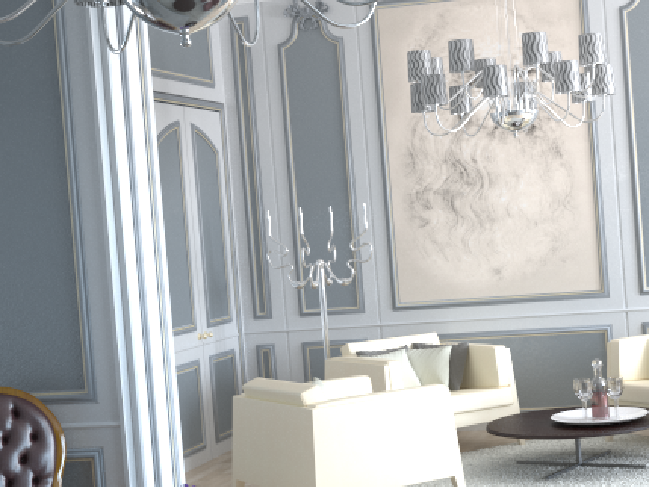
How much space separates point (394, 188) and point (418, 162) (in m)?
0.21

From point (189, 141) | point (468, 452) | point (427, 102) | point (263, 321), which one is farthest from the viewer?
point (263, 321)

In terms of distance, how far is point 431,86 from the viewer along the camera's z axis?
20.1 ft

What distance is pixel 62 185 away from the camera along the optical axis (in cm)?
458

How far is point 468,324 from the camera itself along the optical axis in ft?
25.9

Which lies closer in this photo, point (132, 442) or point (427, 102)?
point (132, 442)

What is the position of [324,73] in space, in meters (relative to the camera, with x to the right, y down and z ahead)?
(0.00, -1.02, 8.09)

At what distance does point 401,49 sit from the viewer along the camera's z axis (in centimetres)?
795

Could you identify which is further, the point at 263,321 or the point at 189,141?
the point at 263,321

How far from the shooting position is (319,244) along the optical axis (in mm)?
8141

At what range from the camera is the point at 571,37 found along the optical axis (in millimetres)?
7646

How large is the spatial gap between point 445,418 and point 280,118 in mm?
3019

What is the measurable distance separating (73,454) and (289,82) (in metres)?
4.00

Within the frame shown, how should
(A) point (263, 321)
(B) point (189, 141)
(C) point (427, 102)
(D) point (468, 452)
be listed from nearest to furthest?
(C) point (427, 102) < (D) point (468, 452) < (B) point (189, 141) < (A) point (263, 321)

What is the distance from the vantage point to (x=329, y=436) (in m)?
5.42

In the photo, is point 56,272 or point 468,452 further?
point 468,452

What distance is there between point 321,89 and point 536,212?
1.50 m

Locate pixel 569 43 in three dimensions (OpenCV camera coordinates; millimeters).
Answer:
(1411, -1156, 7649)

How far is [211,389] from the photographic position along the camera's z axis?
777 cm

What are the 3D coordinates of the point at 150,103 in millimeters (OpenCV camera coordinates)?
(-608, -492, 4796)

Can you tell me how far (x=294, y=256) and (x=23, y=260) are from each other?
366cm

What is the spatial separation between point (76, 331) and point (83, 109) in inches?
29.3

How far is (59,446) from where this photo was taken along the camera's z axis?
4.51 m
